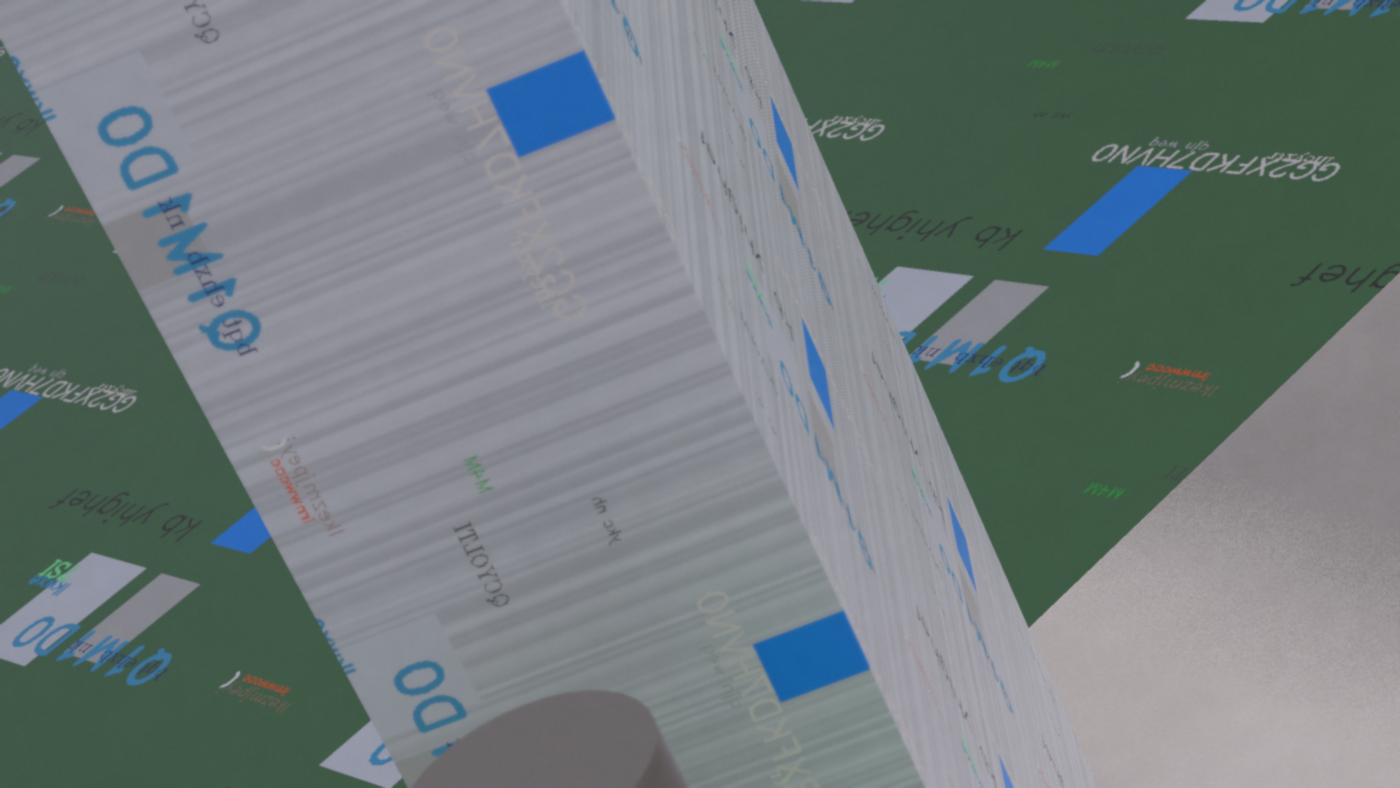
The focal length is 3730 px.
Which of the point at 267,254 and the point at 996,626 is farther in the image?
the point at 996,626

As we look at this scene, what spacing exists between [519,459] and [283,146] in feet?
0.152

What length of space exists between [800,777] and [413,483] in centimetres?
6.0

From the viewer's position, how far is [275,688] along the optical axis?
7.046ft

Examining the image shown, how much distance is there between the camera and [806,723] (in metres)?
0.441

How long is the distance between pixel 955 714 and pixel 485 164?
0.433 ft

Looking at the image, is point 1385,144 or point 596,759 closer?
point 596,759

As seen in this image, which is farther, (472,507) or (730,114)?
(730,114)

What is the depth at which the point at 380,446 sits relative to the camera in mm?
421

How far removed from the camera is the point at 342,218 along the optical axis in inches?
16.07

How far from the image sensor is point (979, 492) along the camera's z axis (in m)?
2.018

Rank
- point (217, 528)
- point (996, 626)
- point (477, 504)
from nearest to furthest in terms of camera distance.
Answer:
point (477, 504) → point (996, 626) → point (217, 528)

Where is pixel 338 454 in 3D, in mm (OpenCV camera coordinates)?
(-41, 7, 422)

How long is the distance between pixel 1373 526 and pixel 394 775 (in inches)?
52.67

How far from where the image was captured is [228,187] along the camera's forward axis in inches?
15.98

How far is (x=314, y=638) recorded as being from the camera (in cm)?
218.0

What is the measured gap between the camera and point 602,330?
41.6 cm

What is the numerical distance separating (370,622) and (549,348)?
41 millimetres

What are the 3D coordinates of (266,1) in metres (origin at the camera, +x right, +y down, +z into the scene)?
(-0.046, -0.042, 0.396)

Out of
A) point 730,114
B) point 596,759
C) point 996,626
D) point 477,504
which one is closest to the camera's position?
point 596,759

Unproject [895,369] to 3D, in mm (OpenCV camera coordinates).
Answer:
(31, -4, 599)

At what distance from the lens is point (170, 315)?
0.413 m
